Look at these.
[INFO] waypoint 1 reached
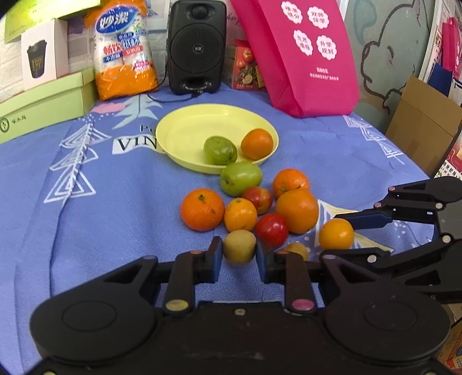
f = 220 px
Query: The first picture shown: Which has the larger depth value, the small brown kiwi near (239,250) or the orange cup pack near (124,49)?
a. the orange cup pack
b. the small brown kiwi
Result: a. the orange cup pack
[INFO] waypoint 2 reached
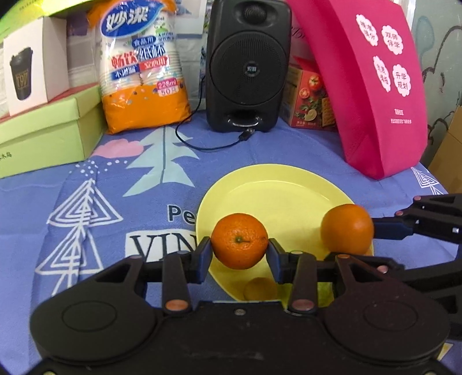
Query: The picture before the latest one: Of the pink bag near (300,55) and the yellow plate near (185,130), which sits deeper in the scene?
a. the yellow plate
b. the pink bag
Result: b. the pink bag
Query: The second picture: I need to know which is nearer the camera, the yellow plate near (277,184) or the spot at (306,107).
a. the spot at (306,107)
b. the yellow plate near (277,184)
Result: b. the yellow plate near (277,184)
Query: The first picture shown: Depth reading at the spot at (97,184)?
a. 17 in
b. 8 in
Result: b. 8 in
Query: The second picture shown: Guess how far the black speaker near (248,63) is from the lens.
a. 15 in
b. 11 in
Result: b. 11 in
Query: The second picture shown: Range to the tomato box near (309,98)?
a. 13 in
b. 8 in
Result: a. 13 in
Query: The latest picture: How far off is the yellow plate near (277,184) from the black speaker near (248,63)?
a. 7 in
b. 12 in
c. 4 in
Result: a. 7 in
